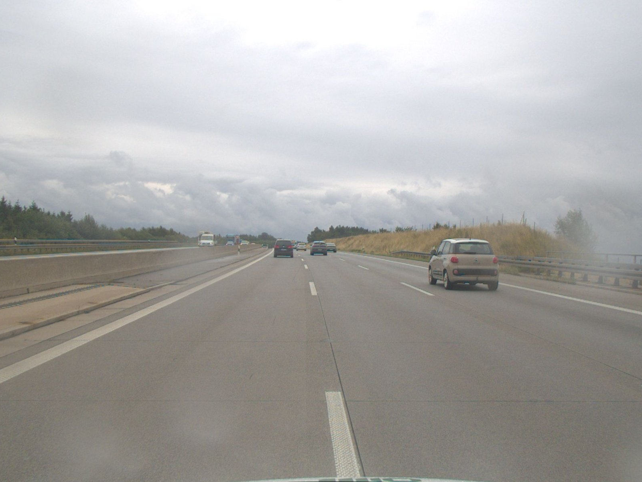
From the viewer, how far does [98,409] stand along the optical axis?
19.4 feet

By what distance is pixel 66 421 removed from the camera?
5584 millimetres

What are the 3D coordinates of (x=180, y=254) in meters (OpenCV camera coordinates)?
(-7.95, 0.71, 36.88)

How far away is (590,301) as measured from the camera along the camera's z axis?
1765 centimetres

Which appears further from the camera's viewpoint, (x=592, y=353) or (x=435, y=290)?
(x=435, y=290)

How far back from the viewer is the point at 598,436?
5173mm

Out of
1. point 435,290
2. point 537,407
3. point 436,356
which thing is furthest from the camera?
point 435,290

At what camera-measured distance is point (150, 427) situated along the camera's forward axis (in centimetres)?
544

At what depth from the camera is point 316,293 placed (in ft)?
63.8

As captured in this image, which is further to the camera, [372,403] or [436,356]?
[436,356]

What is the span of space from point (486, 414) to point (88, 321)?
29.3 feet

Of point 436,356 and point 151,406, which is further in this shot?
point 436,356

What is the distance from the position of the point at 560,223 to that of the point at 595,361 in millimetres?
57148

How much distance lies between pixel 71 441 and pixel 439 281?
18731mm

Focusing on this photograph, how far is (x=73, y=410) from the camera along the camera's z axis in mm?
5993

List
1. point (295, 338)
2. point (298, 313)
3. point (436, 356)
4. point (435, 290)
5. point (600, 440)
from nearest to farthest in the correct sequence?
point (600, 440)
point (436, 356)
point (295, 338)
point (298, 313)
point (435, 290)

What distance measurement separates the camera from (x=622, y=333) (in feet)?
36.8

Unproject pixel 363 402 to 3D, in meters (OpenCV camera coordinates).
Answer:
(0.41, 1.49, 6.28)

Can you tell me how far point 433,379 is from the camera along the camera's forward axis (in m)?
7.32

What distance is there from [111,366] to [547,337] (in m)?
6.91

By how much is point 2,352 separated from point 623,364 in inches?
327

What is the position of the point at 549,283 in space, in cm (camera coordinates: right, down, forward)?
(901, 161, 2534)

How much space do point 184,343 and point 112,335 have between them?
1532 millimetres
